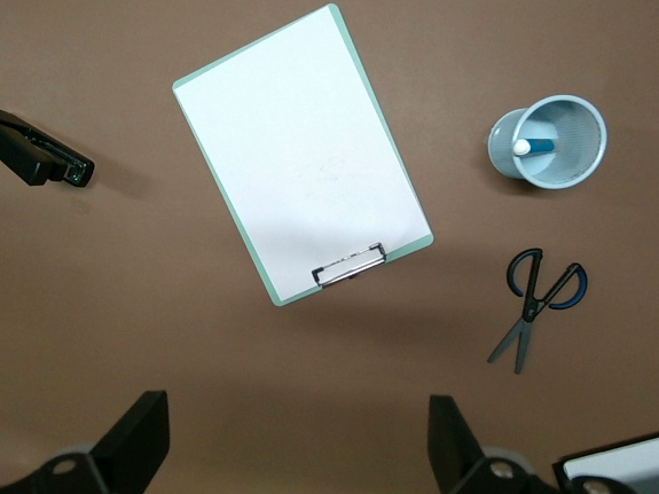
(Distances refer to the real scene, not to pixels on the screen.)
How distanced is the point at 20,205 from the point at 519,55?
0.659m

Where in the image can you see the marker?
(534,147)

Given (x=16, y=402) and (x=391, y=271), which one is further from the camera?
(x=16, y=402)

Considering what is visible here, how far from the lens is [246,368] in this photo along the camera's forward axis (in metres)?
0.603

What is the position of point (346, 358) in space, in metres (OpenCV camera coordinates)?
(0.023, 0.147, 0.589)

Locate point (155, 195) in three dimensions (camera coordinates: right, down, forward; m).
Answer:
(-0.224, -0.067, 0.570)

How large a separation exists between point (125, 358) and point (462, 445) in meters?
0.602

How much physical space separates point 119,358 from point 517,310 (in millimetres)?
538

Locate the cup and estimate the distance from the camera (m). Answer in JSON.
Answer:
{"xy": [575, 156], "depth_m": 0.467}

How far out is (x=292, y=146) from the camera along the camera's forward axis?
544 millimetres

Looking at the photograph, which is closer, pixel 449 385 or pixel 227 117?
pixel 227 117

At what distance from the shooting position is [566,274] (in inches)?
21.27

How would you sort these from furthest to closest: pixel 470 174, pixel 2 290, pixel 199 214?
pixel 2 290 > pixel 199 214 > pixel 470 174

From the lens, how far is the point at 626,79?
1.641 feet

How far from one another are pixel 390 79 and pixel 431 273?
241 mm

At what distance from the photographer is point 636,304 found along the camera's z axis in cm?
54.4

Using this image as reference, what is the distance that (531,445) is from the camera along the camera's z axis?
1.933ft

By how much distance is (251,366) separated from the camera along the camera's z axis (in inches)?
23.70

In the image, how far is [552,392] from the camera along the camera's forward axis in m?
0.573
